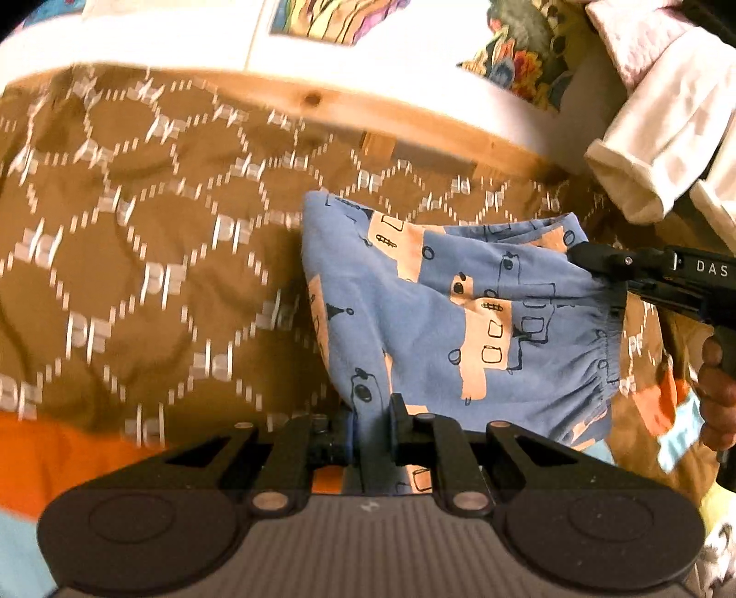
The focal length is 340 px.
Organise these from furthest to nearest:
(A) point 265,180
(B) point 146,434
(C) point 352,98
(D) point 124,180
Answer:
(C) point 352,98, (A) point 265,180, (D) point 124,180, (B) point 146,434

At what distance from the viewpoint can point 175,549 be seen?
0.039 meters

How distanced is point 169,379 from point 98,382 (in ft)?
0.175

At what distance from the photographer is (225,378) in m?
0.225

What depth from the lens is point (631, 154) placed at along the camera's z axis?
32.3 centimetres

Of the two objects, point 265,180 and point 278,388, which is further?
point 265,180

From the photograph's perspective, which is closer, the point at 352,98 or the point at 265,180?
the point at 265,180

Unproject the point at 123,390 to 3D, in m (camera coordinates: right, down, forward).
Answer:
(-0.167, 0.048, 0.182)

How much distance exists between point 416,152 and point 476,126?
117 millimetres

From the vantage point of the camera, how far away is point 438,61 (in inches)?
16.46

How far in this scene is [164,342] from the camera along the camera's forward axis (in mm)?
205

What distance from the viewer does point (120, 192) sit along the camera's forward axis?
0.197 metres

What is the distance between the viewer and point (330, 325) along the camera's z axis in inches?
5.79

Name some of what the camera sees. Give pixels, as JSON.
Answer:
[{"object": "pants", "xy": [437, 322]}]

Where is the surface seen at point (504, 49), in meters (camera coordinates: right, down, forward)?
(0.225, -0.455, 0.411)

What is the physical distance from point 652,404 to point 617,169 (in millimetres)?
329

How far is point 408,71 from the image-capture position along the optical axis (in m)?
0.423

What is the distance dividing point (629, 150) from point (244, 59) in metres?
0.555
